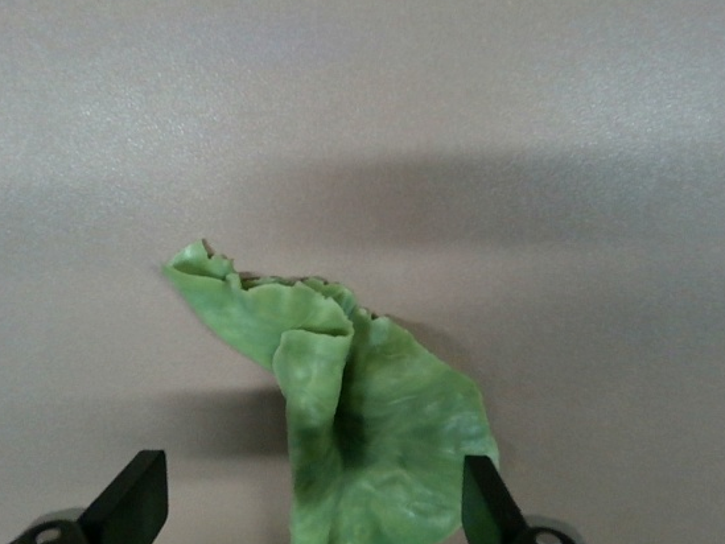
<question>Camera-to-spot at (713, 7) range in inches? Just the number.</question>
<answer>6.7</answer>
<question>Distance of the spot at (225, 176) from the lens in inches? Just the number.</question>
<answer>6.7</answer>
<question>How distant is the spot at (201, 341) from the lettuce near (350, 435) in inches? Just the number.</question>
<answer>2.5</answer>
